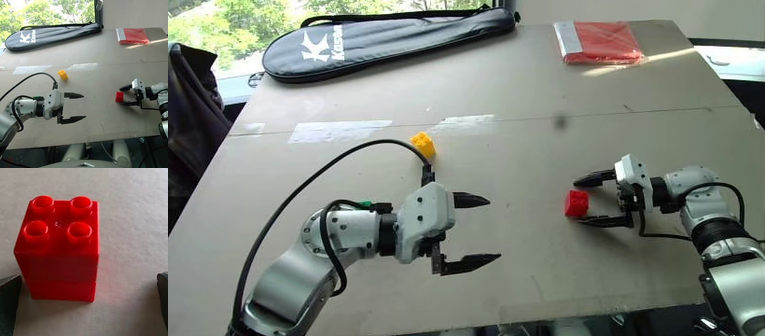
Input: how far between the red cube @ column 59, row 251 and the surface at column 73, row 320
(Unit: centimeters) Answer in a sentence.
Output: The red cube @ column 59, row 251 and the surface at column 73, row 320 sit about 3.6 cm from each other.
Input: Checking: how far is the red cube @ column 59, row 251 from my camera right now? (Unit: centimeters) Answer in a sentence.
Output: Relative to the camera, the red cube @ column 59, row 251 sits at a depth of 7.4 cm.
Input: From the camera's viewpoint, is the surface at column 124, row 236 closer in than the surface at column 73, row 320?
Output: no
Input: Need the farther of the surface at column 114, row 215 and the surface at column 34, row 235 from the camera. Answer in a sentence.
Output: Between the surface at column 34, row 235 and the surface at column 114, row 215, the one that lies farther from the camera is the surface at column 114, row 215.
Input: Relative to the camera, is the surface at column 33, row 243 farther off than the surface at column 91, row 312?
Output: no
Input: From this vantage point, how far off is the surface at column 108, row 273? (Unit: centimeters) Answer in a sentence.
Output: The depth at the surface at column 108, row 273 is 10.6 cm.
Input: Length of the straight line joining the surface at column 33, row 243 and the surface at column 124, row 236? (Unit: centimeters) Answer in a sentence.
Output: The segment joining the surface at column 33, row 243 and the surface at column 124, row 236 has a length of 6.6 cm.
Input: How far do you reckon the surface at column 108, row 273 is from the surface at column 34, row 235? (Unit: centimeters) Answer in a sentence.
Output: The estimated distance from the surface at column 34, row 235 to the surface at column 108, row 273 is 4.7 cm.
